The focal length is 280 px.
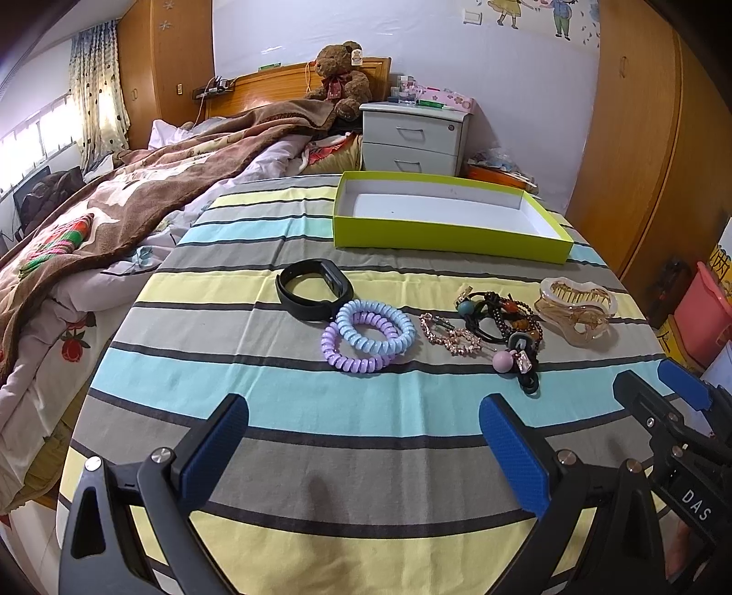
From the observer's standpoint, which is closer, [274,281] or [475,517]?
[475,517]

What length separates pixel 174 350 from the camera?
186 millimetres

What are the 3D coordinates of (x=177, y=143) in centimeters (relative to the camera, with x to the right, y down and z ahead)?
(-100.4, -93.6, 107.2)

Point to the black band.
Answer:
(314,293)

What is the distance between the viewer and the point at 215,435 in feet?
0.267

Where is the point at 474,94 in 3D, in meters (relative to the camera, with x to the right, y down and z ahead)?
(0.559, -1.093, 0.989)

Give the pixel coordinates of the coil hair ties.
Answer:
[368, 334]

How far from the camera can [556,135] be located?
935 mm

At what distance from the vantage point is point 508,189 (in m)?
0.355

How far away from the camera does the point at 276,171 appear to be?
676 mm

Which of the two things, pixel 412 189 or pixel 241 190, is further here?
pixel 241 190

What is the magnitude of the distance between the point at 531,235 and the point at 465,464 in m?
0.236

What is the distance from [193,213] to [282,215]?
1.056 ft

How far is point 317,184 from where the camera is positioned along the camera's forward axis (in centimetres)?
40.0

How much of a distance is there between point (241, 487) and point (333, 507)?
0.052 metres

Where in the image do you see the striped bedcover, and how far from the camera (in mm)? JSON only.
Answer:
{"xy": [320, 403], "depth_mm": 164}

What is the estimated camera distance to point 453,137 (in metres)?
0.841

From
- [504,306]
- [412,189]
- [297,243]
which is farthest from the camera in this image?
[412,189]

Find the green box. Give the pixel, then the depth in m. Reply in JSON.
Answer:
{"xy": [451, 238], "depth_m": 0.262}

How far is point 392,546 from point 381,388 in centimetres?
9.6

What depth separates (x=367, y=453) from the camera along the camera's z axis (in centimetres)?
14.2
